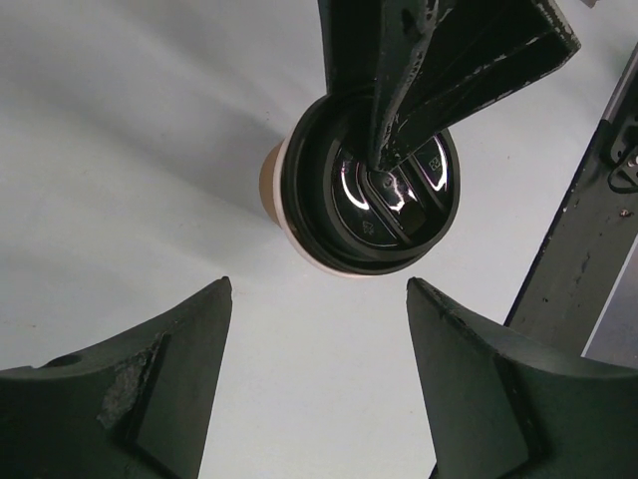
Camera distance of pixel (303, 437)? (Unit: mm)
301 millimeters
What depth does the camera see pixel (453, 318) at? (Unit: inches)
4.0 inches
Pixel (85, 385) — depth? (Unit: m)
0.059 meters
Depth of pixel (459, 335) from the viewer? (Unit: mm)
94 millimeters
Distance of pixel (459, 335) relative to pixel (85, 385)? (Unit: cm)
7.8 centimeters
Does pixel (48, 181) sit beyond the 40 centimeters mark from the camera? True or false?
false
